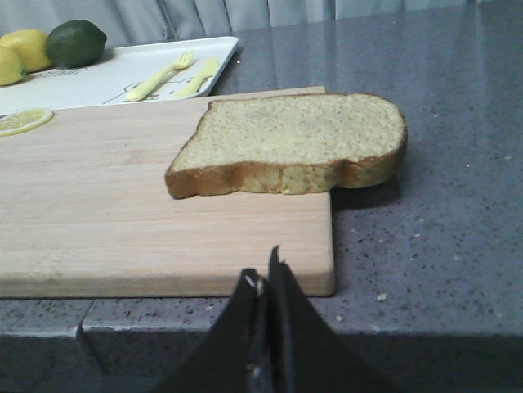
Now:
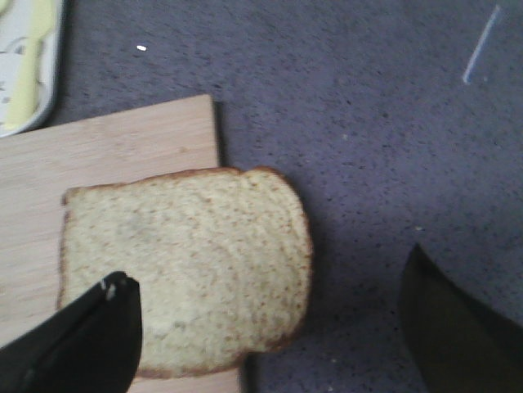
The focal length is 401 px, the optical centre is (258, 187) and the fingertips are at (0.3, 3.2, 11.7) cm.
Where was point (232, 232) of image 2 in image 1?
[337, 115]
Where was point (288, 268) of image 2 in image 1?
[383, 130]
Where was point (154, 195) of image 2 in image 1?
[277, 102]
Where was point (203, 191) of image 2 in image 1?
[316, 101]
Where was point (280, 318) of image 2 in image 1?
[373, 149]
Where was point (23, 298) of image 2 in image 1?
[157, 155]
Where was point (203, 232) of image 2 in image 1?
[313, 114]
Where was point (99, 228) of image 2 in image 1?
[232, 113]
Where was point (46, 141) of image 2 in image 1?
[199, 101]
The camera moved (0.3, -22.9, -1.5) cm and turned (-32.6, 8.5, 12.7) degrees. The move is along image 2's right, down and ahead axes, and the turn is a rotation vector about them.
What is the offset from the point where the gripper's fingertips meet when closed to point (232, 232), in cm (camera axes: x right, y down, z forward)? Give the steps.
Match in image 1: (337, 115)
Lens distortion: small
Without the rotation = (337, 115) rotated by (32.6, -8.5, -12.7) degrees = (237, -194)
Shift in y = -194 - 232 = -426 px
Pixels from centre = -194 - 187 = -381 px
Depth = (focal length × move down - pixels from centre × move ahead) / shift = (401 × (-22.9) - (-381) × (-1.5)) / (-426) = (-9182.9 - 571.5) / (-426) = -9754.4 / (-426) = 22.9 cm
Right of the camera = (x - centre x) × depth / focal length = (232 - 258) × 22.9 / 401 = -1.5 cm
Down from the camera = (y - centre y) × depth / focal length = (232 - 187) × 22.9 / 401 = 2.6 cm
From the fingertips = (right, down, depth) - fingertips = (-1.5, 2.6, 22.9) - (0.3, 3.2, 11.7) = (-1.8, -0.6, 11.2) cm
Would the fingertips close on that exact spot? no
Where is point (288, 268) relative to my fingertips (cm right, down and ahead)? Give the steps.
Match in image 1: (383, 130)
Lens distortion: small
Without the rotation = (383, 130) rotated by (32.6, -8.5, -12.7) degrees = (298, -179)
Shift in y = -179 - 268 = -447 px
Pixels from centre = -179 - 187 = -366 px
Depth = (focal length × move down - pixels from centre × move ahead) / shift = (401 × (-22.9) - (-366) × (-1.5)) / (-447) = (-9182.9 - 549) / (-447) = -9731.9 / (-447) = 21.8 cm
Right of the camera = (x - centre x) × depth / focal length = (288 - 258) × 21.8 / 401 = 1.6 cm
Down from the camera = (y - centre y) × depth / focal length = (268 - 187) × 21.8 / 401 = 4.4 cm
From the fingertips = (right, down, depth) - fingertips = (1.6, 4.4, 21.8) - (0.3, 3.2, 11.7) = (1.3, 1.2, 10.1) cm
Would the fingertips close on that exact spot? no
